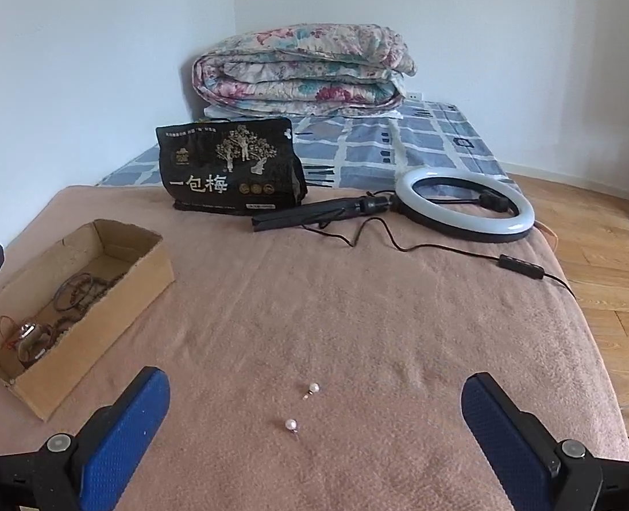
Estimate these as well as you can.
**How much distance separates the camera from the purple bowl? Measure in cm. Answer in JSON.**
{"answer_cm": null}

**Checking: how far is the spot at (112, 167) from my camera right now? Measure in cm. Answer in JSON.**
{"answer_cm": 83.1}

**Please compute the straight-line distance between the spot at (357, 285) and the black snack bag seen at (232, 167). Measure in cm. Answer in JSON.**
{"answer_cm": 26.3}

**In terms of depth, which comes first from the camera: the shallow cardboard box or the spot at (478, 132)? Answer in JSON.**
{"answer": "shallow cardboard box"}

